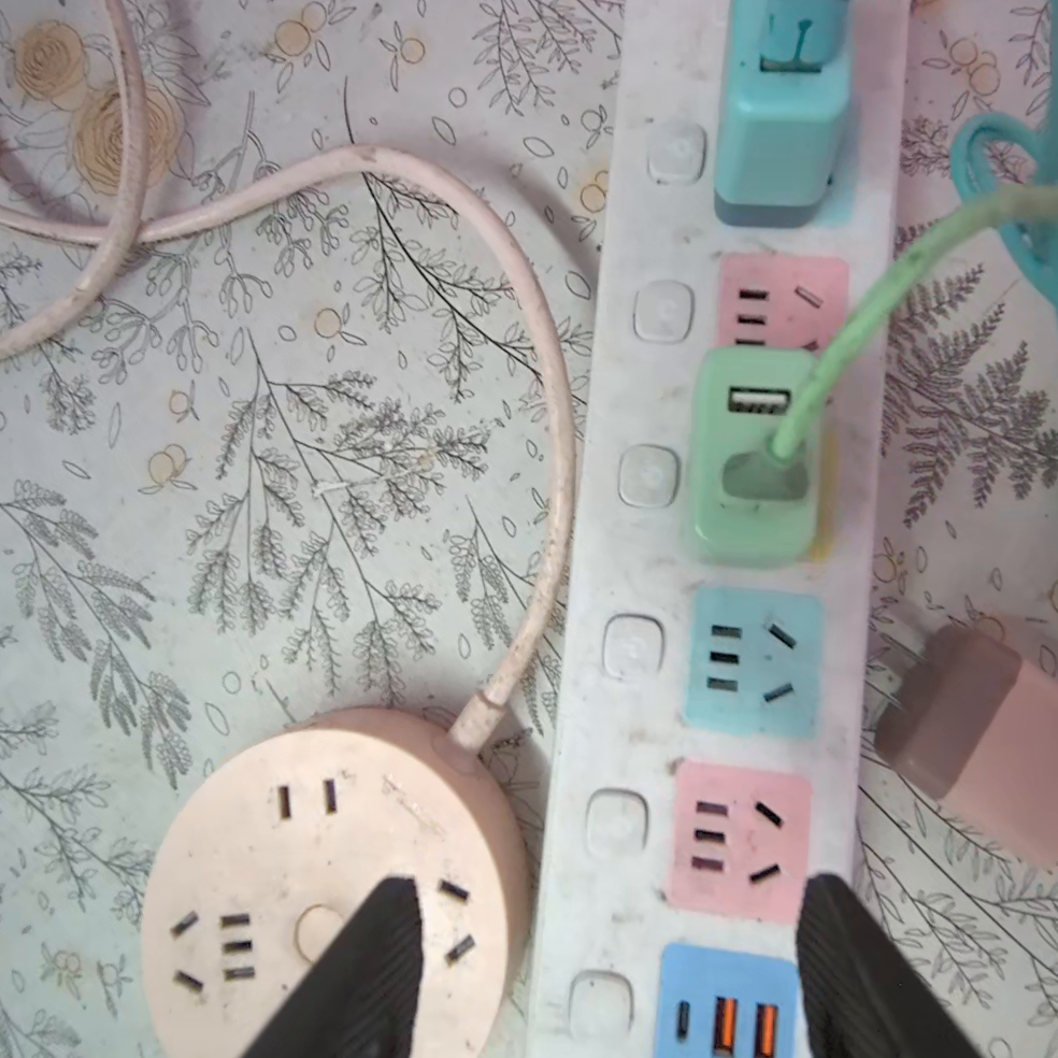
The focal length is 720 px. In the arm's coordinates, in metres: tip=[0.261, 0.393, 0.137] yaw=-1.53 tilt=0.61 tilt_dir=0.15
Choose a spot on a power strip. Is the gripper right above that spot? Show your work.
Power strip: pixel (703, 785)
Spot straight below the gripper: (627, 775)
Gap right in the picture ≈ 0.020 m
Gap up in the picture ≈ -0.003 m
Picture right, in the arm's axes = (cos(yaw), sin(yaw)) = (cos(-1.53), sin(-1.53)) = (0.041, -0.999)
Picture up, in the arm's axes = (-sin(yaw), cos(yaw)) = (0.999, 0.041)
Move = gap right × picture right + gap up × picture up = 0.020 × (0.041, -0.999) + (-0.003) × (0.999, 0.041) = (-0.002, -0.020) m
Target = tip + move = (0.261, 0.393) + (-0.002, -0.020) = (0.259, 0.373) m
Length of the move = √((-0.002)² + (-0.020)²) = 0.02010 m
Lined up (within 0.02 m)? 0.02010 ≥ 0.02, so no
